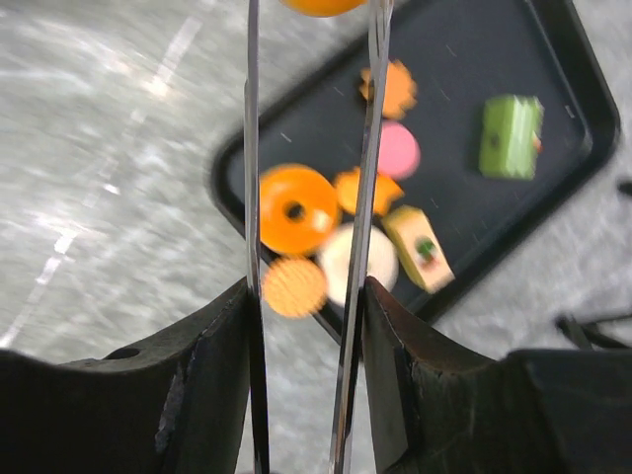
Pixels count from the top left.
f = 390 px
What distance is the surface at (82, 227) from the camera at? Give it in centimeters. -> 28.4 cm.
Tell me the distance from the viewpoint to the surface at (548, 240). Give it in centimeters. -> 40.2 cm.
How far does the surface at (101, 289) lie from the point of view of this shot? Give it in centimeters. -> 29.5 cm.
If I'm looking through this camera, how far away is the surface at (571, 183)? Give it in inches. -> 15.1 in.
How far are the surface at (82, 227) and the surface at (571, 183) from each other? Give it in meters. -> 0.437 m.
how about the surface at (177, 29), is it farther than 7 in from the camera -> Yes.
